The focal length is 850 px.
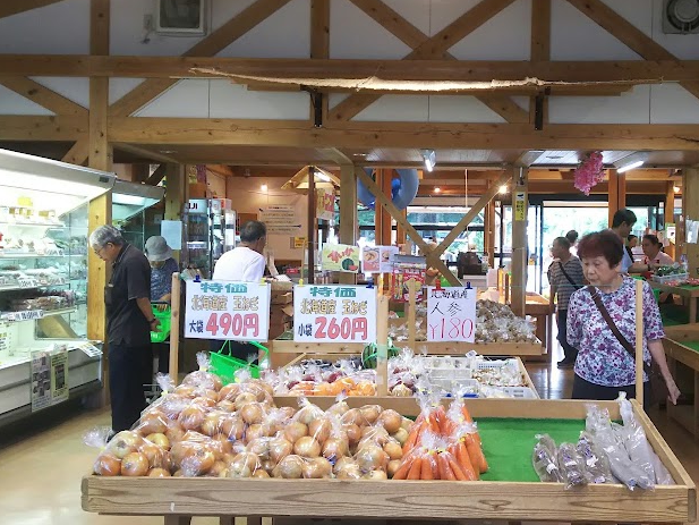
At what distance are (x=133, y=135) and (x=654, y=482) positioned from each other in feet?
21.5

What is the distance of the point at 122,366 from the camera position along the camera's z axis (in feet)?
21.1

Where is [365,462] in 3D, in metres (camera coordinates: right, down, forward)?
(0.06, 0.70, 2.96)

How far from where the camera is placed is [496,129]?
8.30 metres

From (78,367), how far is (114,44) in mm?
3170

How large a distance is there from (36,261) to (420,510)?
6.08 meters

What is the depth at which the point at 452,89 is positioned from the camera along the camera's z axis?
7.45m

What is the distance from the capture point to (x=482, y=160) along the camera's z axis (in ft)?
34.0

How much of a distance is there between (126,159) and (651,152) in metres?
6.04

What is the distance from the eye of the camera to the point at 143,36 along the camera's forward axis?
8.32 metres

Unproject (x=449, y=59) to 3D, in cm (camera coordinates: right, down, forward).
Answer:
(97, -197, 827)

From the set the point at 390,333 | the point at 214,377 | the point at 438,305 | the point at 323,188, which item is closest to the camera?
the point at 214,377

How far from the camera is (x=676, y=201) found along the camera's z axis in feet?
62.0

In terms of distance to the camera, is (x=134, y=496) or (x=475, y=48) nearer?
(x=134, y=496)

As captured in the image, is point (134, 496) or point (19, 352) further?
point (19, 352)

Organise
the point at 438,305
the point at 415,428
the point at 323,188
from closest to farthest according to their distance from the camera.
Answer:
1. the point at 415,428
2. the point at 438,305
3. the point at 323,188

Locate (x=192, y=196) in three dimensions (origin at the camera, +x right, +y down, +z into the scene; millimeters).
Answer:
(-2144, -893, 11503)

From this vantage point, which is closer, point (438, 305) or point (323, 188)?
point (438, 305)

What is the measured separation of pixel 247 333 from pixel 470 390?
4.41ft

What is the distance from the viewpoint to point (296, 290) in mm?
4121

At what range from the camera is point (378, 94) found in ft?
27.2

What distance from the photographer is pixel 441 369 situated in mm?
5355

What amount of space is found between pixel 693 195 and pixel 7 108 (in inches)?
295
